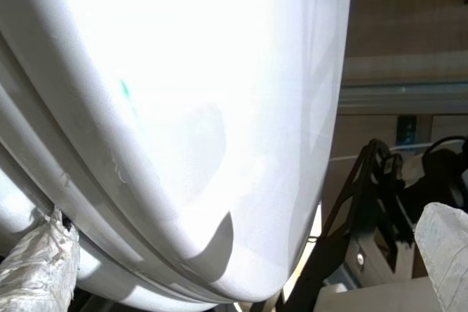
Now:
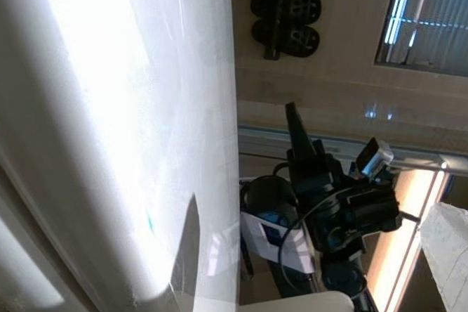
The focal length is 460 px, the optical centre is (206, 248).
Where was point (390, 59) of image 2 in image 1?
out of view
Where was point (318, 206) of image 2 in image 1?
out of view
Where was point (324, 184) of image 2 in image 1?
out of view
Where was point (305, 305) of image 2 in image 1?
out of view
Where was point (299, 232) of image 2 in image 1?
out of view
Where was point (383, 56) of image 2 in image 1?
out of view
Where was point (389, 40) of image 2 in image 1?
out of view
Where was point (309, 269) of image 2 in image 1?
out of view
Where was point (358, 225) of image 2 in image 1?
out of view
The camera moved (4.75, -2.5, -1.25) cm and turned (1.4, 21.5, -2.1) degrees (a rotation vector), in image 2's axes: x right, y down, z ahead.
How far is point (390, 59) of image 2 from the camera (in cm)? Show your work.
Same point in image 1: out of view, so can't triangulate
Estimated depth ≈ 165.3 cm
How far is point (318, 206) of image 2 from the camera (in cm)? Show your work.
Same point in image 1: out of view, so can't triangulate
Estimated depth ≈ 62.4 cm
